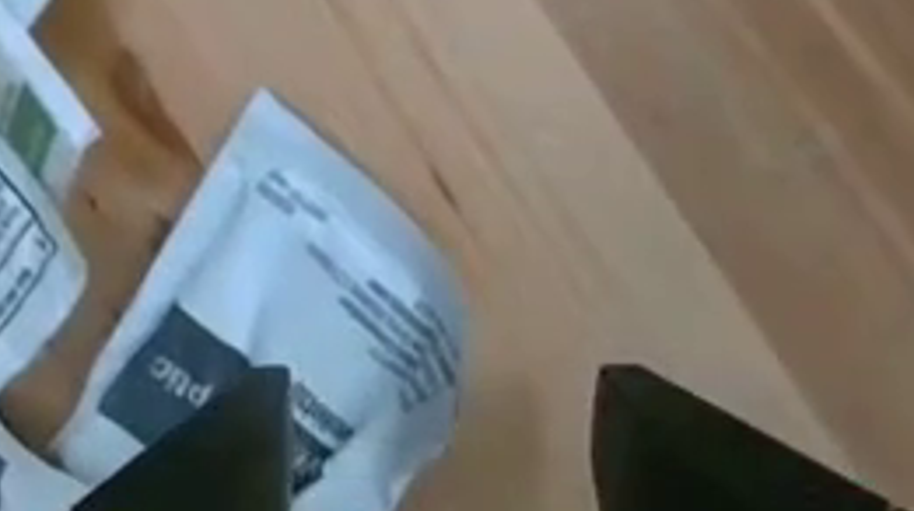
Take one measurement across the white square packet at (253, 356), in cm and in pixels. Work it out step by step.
Actual span ≈ 4.2 cm
Edges: (139, 290), (433, 459)
Span in pixels = √((433 − 139)² + (459 − 290)²) = 339 px
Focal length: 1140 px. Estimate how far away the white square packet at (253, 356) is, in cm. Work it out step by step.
Distance from the camera = focal length × actual span / span in pixels = 1140 × 4.2 / 339 = 14.1 cm
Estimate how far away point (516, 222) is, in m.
0.123
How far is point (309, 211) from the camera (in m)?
0.132
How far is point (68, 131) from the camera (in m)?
0.138
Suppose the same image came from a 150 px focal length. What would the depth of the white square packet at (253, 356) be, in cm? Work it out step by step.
Distance from the camera = focal length × actual span / span in pixels = 150 × 4.2 / 339 = 1.9 cm
